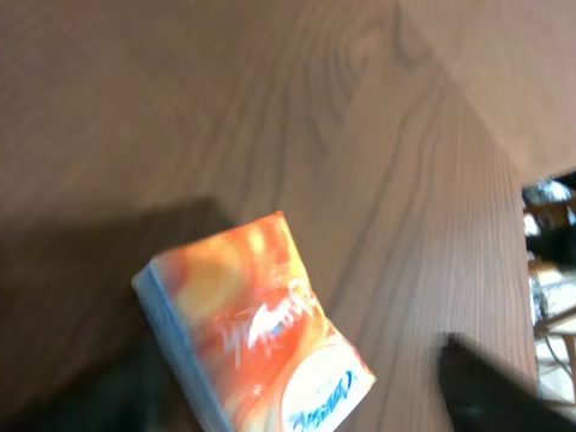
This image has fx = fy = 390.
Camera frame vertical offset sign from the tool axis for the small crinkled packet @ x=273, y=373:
down
